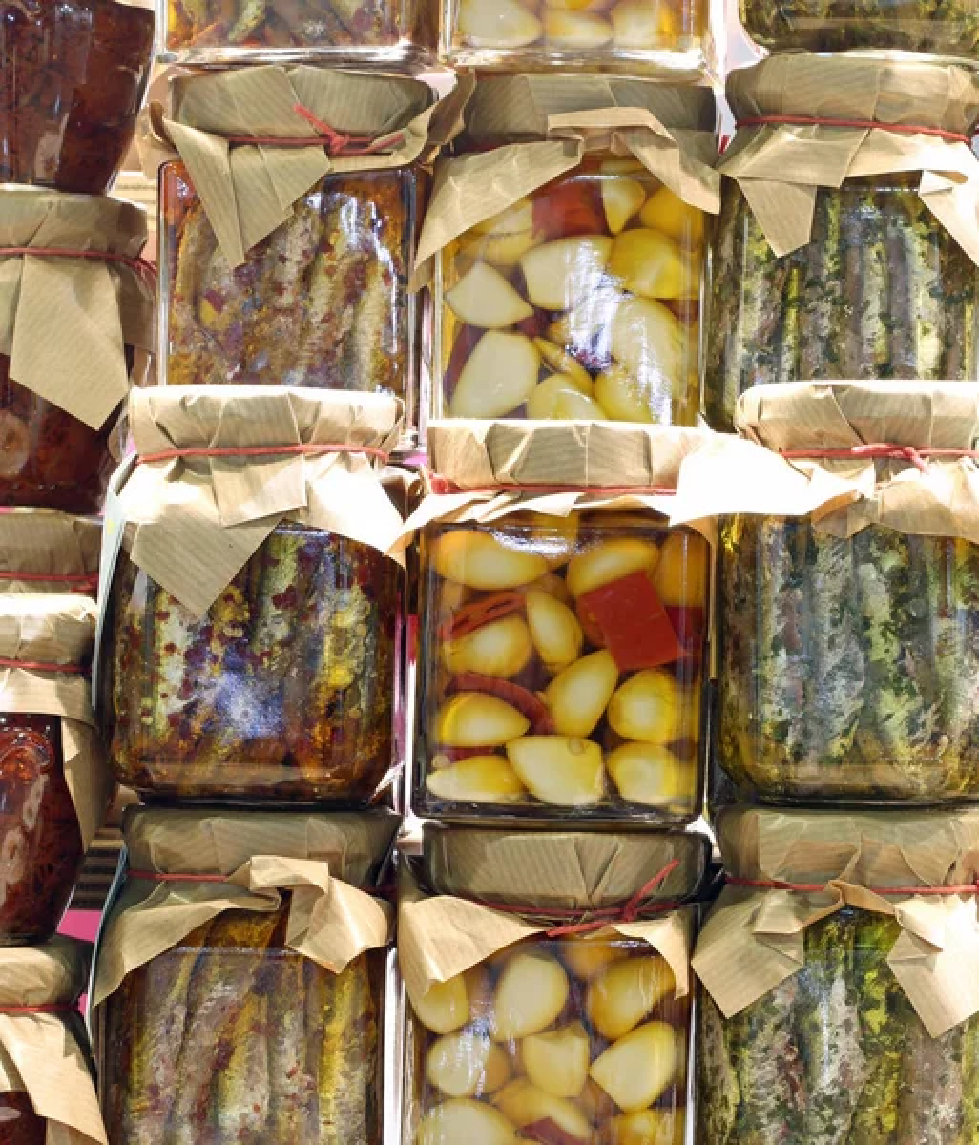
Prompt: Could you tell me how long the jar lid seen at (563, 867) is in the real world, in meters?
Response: about 0.078 meters

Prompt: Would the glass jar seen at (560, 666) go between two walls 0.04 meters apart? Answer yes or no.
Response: no

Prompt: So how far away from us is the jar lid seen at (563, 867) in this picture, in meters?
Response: about 0.809 meters

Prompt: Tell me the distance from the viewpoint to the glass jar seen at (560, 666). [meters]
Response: about 0.805 meters

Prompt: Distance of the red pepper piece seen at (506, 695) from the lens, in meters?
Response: about 0.809 meters

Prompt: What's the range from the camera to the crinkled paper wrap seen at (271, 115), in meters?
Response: about 0.856 meters

